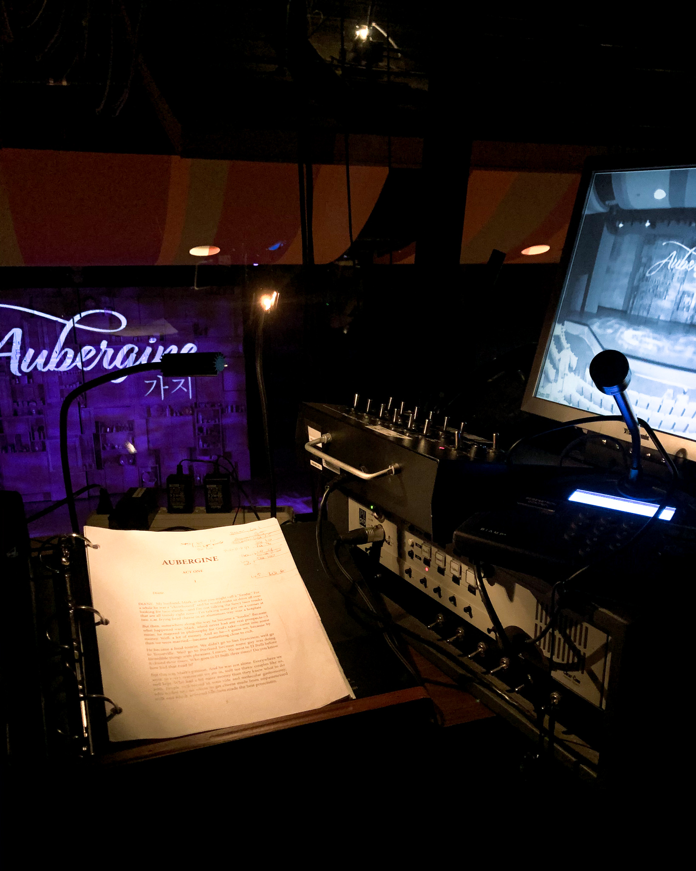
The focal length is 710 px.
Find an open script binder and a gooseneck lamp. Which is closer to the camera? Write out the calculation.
Open script binder: pixel (190, 634), depth ≈ 73.1 cm
Gooseneck lamp: pixel (266, 309), depth ≈ 108.6 cm
Depths: 73.1 < 108.6
Answer: open script binder
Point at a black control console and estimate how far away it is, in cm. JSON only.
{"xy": [413, 456], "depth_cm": 79.3}
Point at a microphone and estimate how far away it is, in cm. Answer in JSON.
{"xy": [616, 388], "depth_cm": 69.9}
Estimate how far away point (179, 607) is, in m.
0.76
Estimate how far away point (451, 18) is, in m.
1.20
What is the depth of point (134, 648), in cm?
70.8
